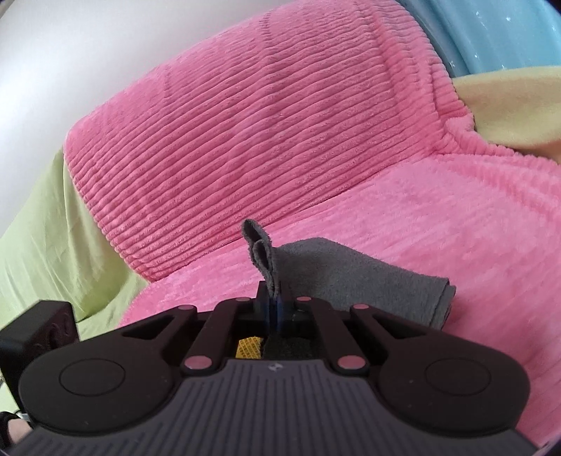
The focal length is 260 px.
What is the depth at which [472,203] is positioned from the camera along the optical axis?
25.9cm

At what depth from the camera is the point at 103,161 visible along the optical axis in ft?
1.414

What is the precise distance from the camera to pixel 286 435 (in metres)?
0.036

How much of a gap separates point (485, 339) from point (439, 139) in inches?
15.82

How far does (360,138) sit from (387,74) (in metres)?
0.142

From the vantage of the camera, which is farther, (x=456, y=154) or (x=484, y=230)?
(x=456, y=154)

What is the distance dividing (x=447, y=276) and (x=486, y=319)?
0.062m

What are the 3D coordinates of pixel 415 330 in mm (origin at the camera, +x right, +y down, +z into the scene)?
(40, 31, 68)

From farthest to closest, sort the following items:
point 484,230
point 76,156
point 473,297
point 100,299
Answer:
point 100,299 → point 76,156 → point 484,230 → point 473,297

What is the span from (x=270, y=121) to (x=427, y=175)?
0.276m

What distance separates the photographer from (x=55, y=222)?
507 mm

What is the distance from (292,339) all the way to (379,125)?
0.451 meters

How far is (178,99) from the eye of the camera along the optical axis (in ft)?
1.354

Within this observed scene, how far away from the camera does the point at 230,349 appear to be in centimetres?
6.8

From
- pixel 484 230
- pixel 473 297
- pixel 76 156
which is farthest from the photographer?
pixel 76 156

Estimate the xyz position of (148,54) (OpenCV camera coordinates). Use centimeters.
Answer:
(-33.5, -43.6, 50.9)

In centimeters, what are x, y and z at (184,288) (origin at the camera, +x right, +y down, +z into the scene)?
(-16.5, 10.6, 43.4)

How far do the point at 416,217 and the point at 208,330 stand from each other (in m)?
0.301

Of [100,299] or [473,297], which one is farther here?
[100,299]

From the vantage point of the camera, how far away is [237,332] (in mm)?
88

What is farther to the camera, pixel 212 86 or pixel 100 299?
pixel 100 299

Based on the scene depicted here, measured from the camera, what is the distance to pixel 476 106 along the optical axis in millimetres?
343

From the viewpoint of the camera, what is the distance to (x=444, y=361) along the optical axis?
1.98 inches
